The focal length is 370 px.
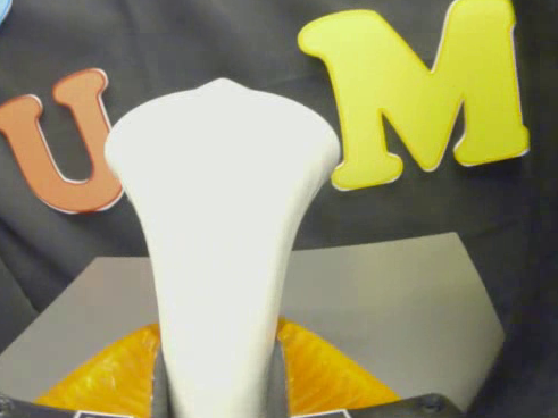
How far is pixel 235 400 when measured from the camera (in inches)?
3.89

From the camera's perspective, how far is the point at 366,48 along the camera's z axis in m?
0.472

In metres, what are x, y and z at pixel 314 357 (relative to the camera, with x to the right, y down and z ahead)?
(0.013, 0.056, 0.111)

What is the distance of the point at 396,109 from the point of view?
20.31 inches

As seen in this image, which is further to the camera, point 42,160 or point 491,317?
point 42,160

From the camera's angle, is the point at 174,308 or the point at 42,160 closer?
the point at 174,308

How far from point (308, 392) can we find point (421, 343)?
0.777ft

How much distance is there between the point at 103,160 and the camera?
0.589 m

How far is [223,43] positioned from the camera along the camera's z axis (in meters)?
0.483

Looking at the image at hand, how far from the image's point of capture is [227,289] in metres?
0.114

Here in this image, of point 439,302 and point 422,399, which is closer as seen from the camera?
point 422,399

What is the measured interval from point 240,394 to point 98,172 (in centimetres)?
60.6

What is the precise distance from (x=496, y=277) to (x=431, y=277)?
1.400 ft

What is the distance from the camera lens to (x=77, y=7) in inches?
17.27

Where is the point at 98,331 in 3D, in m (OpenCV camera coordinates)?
(-0.191, 0.161, 0.348)

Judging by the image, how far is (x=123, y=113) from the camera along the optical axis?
1.780 feet

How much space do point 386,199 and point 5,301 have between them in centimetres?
84.6

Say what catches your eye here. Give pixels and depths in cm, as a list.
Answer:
- white garment steamer [218, 249]: 11.7 cm
- grey tabletop [394, 306]: 33.6 cm
